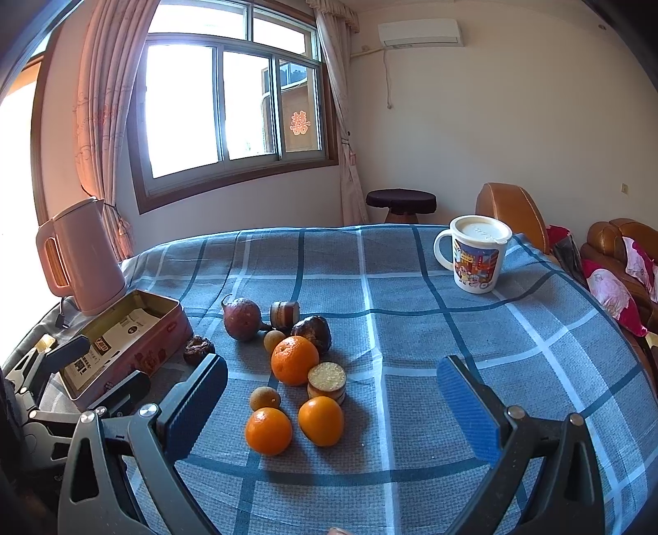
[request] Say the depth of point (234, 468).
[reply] 0.15 m.
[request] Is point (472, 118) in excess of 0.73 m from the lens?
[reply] Yes.
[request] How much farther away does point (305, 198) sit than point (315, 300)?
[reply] 1.65 m.
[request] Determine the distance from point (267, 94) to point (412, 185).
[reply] 1.58 m.
